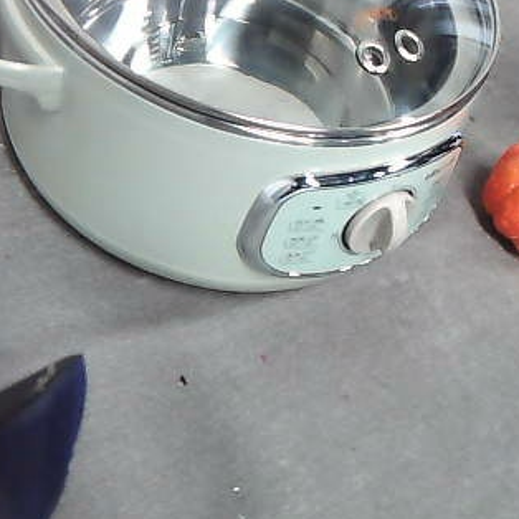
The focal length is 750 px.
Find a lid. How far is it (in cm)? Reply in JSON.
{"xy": [326, 28], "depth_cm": 47.5}
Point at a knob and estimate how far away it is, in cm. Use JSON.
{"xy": [379, 227], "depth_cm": 35.1}
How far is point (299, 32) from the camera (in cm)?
48.1
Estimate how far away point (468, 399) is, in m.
0.413
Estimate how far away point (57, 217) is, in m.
0.405
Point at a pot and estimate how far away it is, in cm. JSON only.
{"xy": [250, 37], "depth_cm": 48.8}
